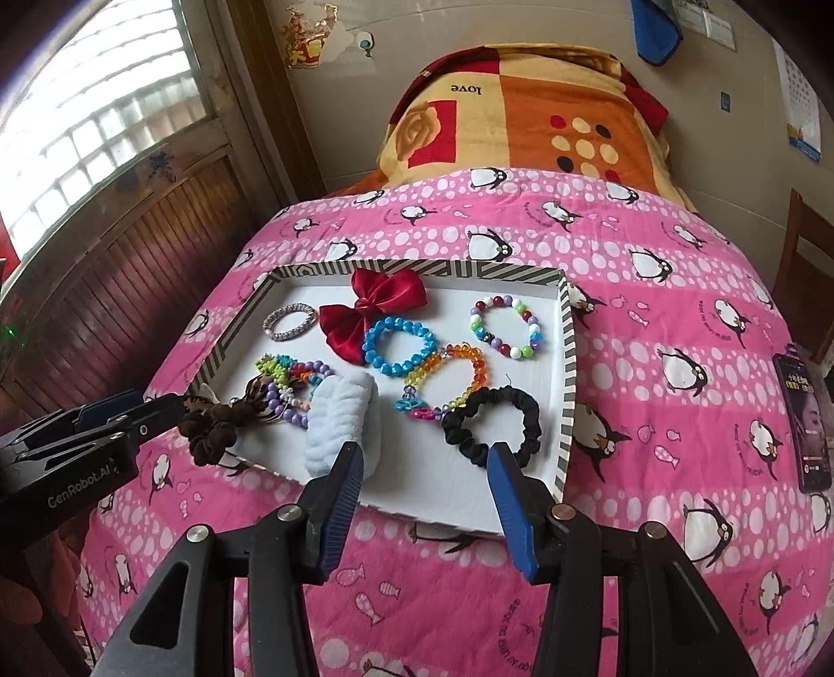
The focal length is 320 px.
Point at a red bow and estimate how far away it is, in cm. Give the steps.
Location: (383, 295)
Opposite edges: (330, 346), (408, 270)
Size in the image = sqrt((408 - 330)**2 + (346 - 270)**2) = 109 px
Actual size ~ 10.5 cm
Distance = focal length * actual size / size in the image = 320 * 10.5 / 109 = 30.8 cm
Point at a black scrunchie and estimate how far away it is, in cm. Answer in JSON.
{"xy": [525, 403], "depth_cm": 20.7}
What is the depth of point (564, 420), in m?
0.19
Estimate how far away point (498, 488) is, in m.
0.10
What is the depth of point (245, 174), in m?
0.55
